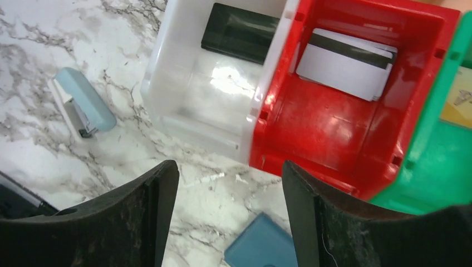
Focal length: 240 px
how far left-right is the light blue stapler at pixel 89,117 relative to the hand left 186 mm
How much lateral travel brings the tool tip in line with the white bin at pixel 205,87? left 35 mm
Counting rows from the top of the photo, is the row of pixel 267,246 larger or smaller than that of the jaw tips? larger
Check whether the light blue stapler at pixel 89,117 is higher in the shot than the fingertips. yes
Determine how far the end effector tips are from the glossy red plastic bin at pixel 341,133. about 175 mm
